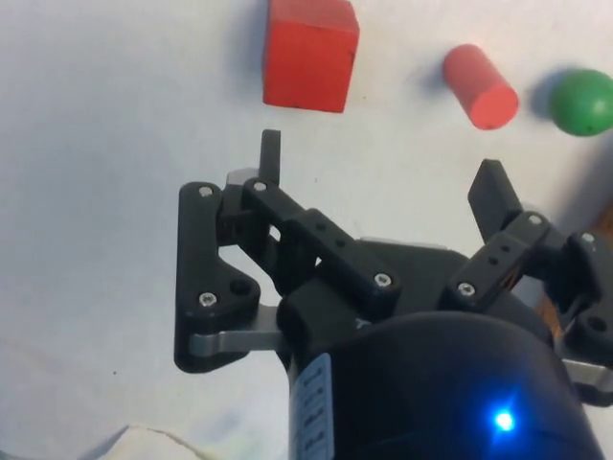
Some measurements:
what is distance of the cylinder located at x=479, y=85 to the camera I'd say 34.2 centimeters.
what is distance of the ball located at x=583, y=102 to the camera I'd say 37.0 centimeters.
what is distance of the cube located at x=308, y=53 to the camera I'd say 32.1 centimeters.
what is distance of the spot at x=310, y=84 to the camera I'd say 33.5 centimeters.
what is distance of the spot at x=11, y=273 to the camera I'd say 47.6 centimeters.
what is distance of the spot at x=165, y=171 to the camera I'd say 42.4 centimeters.
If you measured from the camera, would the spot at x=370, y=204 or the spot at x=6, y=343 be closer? That would be the spot at x=370, y=204.
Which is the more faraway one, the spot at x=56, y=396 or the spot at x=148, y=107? The spot at x=56, y=396 is deeper.
